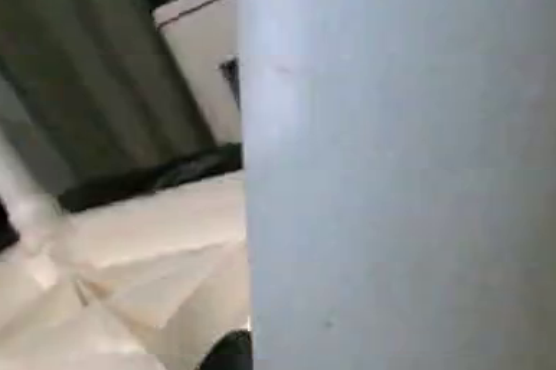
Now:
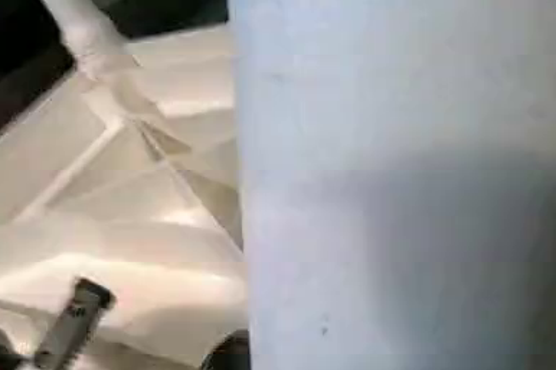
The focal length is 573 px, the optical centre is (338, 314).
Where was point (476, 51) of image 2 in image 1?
out of view
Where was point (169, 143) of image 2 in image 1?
[102, 295]
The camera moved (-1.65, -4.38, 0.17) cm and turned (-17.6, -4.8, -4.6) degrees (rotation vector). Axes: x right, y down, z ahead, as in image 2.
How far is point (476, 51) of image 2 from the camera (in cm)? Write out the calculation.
In image 1: out of view, so can't triangulate
Depth ≈ 4.3 cm
